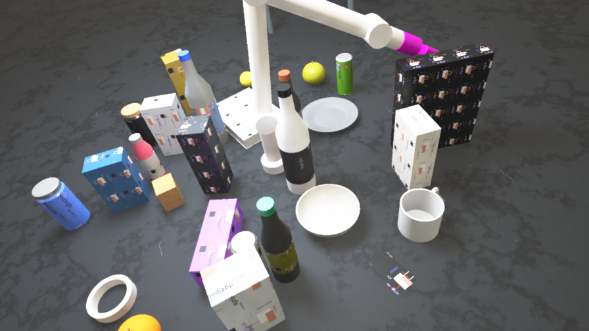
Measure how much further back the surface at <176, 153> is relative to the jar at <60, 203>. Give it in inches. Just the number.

9.1

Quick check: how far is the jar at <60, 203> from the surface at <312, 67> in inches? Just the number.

33.7

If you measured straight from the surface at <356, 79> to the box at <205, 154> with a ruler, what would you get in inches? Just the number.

26.3

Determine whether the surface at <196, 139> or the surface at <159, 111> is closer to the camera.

surface at <196, 139>

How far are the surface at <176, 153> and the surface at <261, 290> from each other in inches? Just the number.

25.8

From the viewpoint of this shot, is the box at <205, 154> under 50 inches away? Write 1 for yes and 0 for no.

1

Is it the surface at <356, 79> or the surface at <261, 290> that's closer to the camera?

surface at <261, 290>

